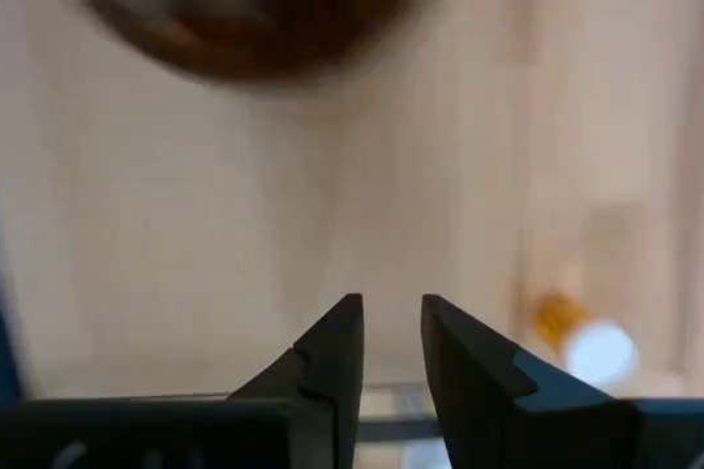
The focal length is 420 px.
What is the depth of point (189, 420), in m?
0.034
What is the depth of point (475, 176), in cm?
31.4
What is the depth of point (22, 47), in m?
0.157
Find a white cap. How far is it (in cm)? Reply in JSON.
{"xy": [599, 349], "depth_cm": 27.6}
